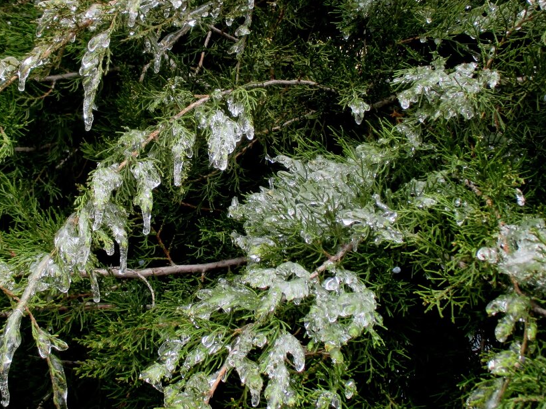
estimated depth of the icicle located at column 7, row 353 = 495 mm
range the ice-encased sprig located at column 278, row 346 to the icicle located at column 7, row 353 = 187 mm
